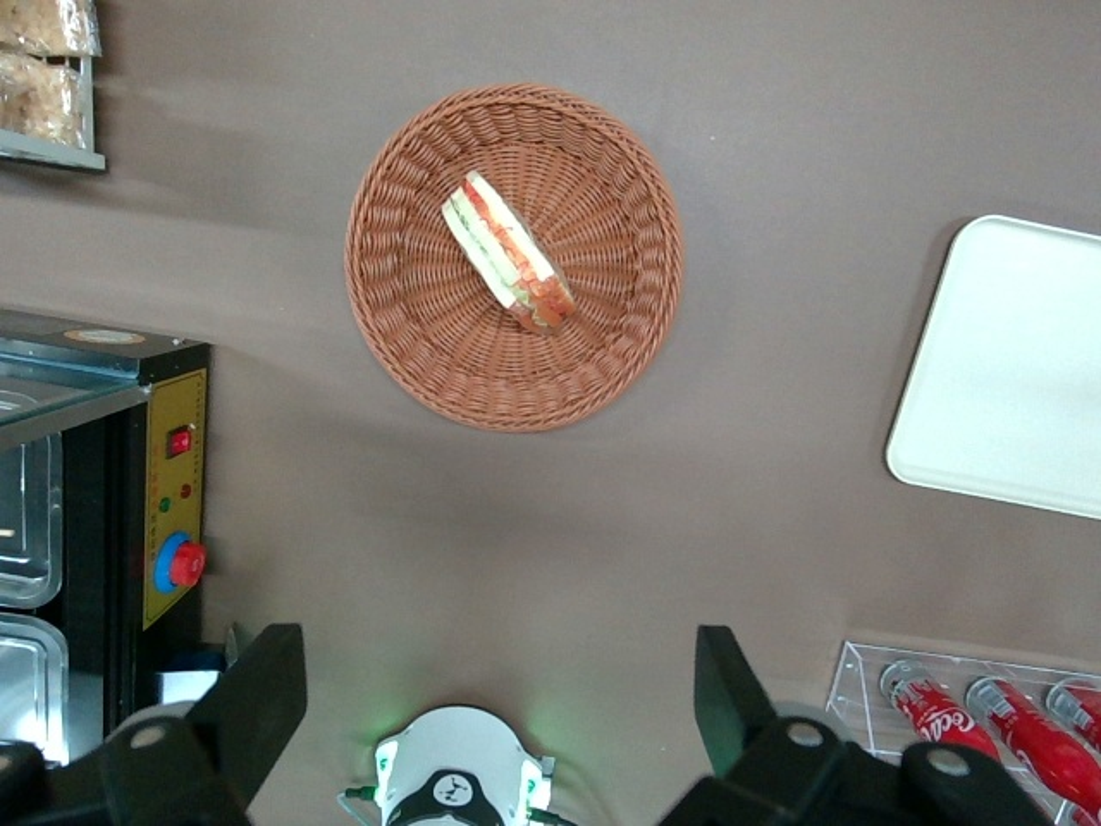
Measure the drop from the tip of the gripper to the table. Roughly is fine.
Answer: 50 centimetres
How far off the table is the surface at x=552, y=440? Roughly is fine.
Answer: 0 centimetres
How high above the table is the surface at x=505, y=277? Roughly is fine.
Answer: 12 centimetres
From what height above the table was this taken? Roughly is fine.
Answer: 65 centimetres
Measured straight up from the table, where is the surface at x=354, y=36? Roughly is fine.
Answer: 0 centimetres
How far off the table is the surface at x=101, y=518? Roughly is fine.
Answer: 14 centimetres
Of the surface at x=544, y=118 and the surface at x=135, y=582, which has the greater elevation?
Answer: the surface at x=135, y=582
